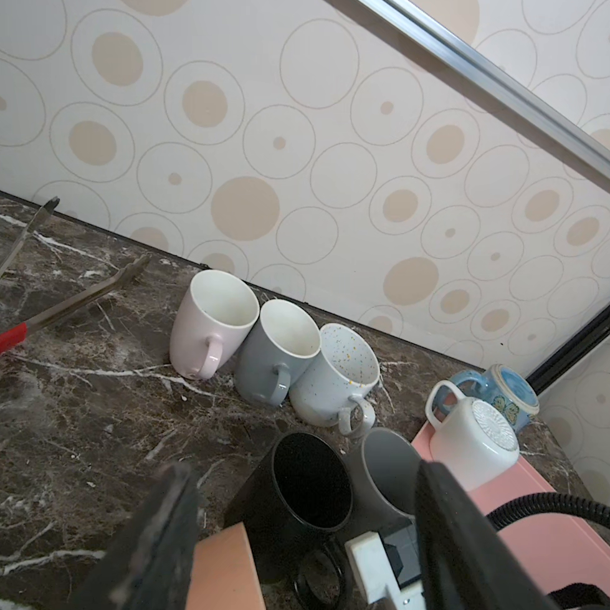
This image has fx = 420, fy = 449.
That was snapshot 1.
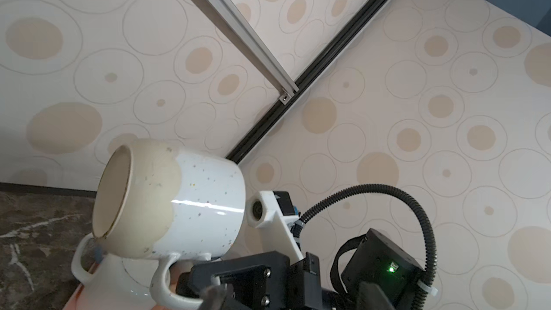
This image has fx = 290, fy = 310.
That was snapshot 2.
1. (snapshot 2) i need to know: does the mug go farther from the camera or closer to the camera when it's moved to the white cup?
Farther
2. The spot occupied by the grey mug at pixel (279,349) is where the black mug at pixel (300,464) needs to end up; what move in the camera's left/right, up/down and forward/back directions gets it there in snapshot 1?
Left by 2.2 centimetres; up by 9.3 centimetres; forward by 4.2 centimetres
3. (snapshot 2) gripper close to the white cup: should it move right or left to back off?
Right
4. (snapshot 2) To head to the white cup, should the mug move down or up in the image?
Down
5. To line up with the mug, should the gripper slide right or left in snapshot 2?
Left
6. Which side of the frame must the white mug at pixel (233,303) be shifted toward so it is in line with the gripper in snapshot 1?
Right
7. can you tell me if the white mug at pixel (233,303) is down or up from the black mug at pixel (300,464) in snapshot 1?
Up
